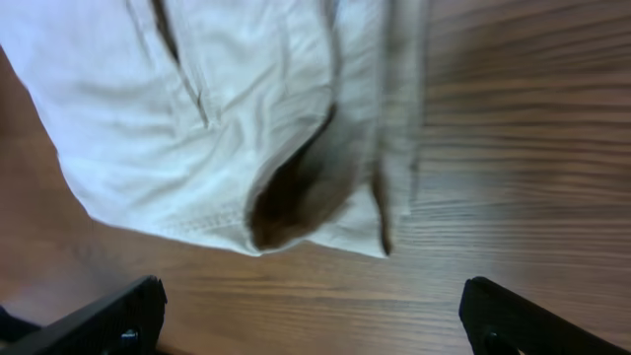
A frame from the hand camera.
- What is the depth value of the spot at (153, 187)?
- 11.8 in
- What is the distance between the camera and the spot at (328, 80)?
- 7.5 in
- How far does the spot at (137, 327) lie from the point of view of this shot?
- 3.2 in
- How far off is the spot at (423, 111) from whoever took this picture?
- 7.2 in
